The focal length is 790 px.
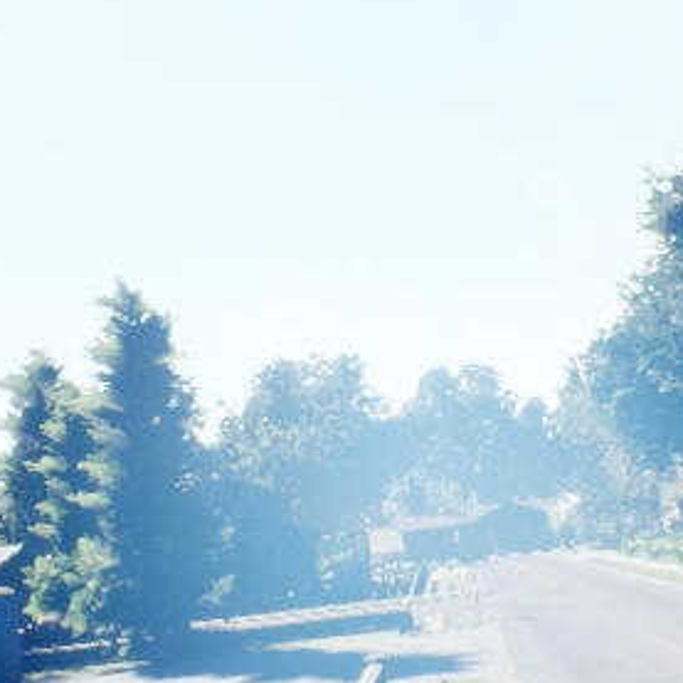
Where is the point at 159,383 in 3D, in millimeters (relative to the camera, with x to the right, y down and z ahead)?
(-7539, 1904, 34542)

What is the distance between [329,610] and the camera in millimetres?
44971

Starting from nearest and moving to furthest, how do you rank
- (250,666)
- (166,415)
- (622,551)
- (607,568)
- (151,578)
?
(250,666) → (151,578) → (166,415) → (607,568) → (622,551)

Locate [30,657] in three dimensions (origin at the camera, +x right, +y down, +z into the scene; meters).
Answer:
(-13.08, 13.64, 34.74)

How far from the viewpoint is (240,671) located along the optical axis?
2626cm

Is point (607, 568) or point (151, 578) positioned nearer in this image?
point (151, 578)

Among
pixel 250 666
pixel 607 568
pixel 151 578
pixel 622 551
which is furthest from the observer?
pixel 622 551

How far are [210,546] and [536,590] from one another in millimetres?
18315

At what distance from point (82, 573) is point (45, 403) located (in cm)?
4791

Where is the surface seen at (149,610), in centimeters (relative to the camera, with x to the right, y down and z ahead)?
(-744, 1078, 3182)

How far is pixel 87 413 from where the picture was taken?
3412cm

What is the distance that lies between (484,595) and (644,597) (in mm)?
12043

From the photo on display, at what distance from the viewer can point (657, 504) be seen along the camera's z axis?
2962 inches

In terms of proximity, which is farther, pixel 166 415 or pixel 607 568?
pixel 607 568

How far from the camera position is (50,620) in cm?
4580

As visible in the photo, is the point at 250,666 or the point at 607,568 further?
the point at 607,568

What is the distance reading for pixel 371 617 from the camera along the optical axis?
33.1 metres

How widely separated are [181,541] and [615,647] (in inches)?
746

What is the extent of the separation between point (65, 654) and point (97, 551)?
5.75 m

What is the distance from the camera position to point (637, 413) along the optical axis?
42444 mm

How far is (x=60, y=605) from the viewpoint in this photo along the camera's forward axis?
164 ft

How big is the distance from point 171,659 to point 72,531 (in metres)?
20.8

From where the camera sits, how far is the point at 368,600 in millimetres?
48185
